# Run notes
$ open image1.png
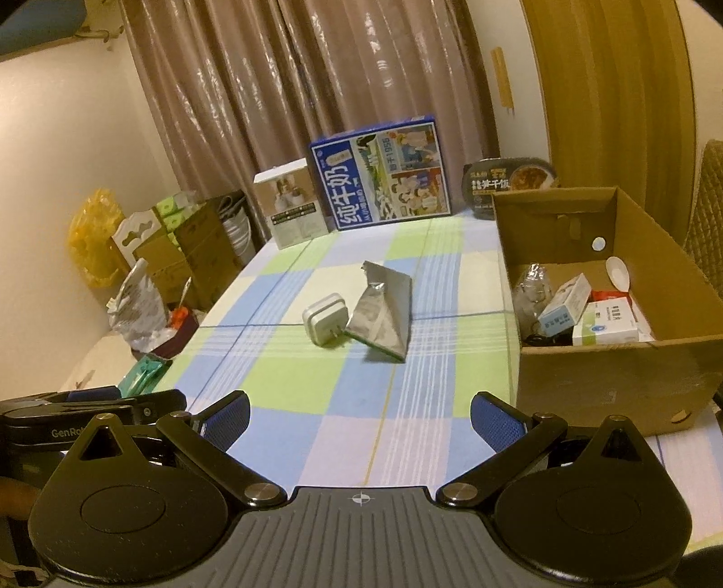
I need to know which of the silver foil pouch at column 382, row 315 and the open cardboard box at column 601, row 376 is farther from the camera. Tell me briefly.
The silver foil pouch, I'd say.
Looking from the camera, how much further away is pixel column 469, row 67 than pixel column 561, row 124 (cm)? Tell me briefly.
I'd say 53.7 cm.
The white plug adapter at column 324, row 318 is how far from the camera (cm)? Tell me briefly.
Around 44.9 cm.
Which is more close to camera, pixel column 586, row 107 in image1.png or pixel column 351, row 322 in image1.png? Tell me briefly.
It's pixel column 351, row 322 in image1.png.
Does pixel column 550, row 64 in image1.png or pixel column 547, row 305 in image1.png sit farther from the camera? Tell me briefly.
Pixel column 550, row 64 in image1.png is further.
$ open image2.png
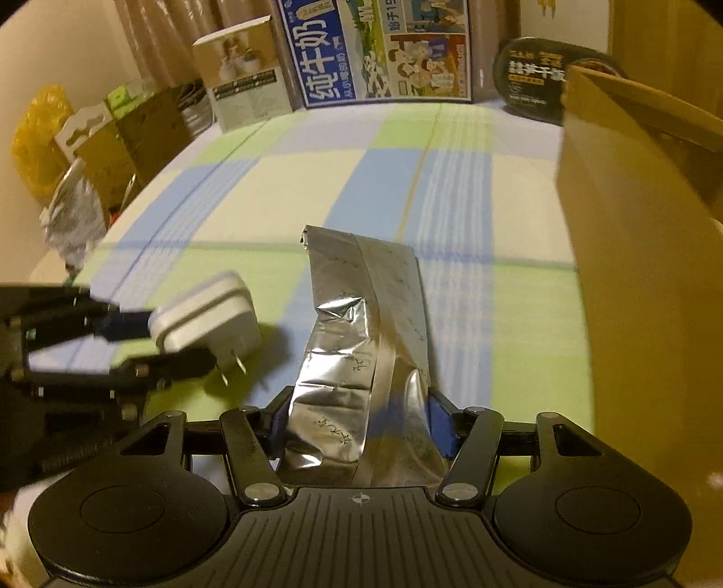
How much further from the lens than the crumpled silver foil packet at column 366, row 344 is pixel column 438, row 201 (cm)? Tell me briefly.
Roughly 15.1 cm.
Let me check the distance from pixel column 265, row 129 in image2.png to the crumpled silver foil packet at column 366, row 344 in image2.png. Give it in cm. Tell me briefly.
approx 47.5 cm
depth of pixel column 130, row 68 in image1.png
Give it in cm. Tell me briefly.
It's 131.5 cm away.
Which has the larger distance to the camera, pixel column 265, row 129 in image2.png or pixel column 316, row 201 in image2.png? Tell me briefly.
Probably pixel column 265, row 129 in image2.png.
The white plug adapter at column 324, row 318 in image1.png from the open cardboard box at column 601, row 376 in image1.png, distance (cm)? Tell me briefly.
I get 33.8 cm.
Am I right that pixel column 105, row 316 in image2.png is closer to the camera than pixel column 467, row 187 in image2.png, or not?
yes
